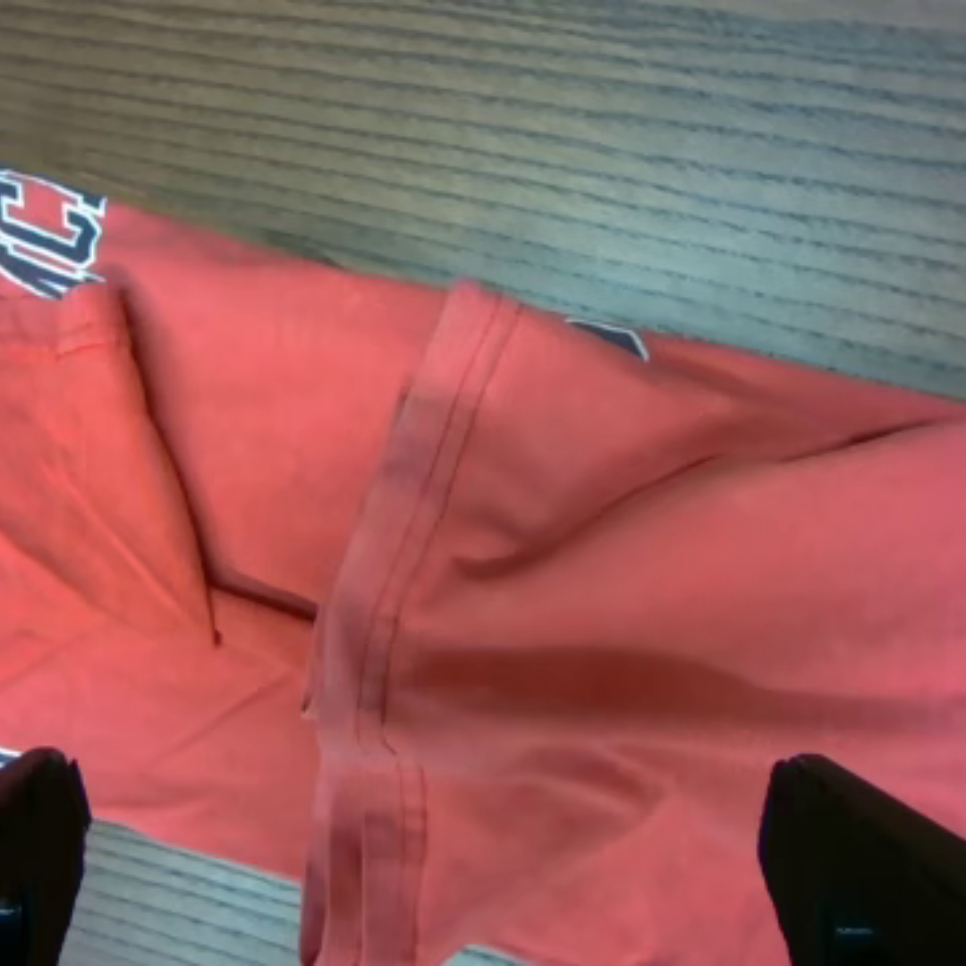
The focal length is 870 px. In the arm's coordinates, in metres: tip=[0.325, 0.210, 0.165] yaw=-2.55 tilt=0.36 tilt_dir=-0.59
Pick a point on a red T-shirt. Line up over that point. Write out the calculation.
Red T-shirt: pixel (425, 567)
Spot straight below the gripper: (502, 550)
Error right in the picture ≈ -0.021 m
Error up in the picture ≈ -0.005 m
Picture right, in the arm's axes = (cos(yaw), sin(yaw)) = (cos(-2.55), sin(-2.55)) = (-0.830, -0.558)
Picture up, in the arm's axes = (-sin(yaw), cos(yaw)) = (0.558, -0.830)
Move = error right · picture right + error up · picture up = -0.021 · (-0.830, -0.558) + (-0.005) · (0.558, -0.830) = (0.015, 0.016) m
Target = tip + move = (0.325, 0.210) + (0.015, 0.016) = (0.340, 0.226) m
Distance to move = √(0.015² + 0.016²) = 0.022 m
Lined up already (within 0.02 m)? 0.022 ≥ 0.02, so no
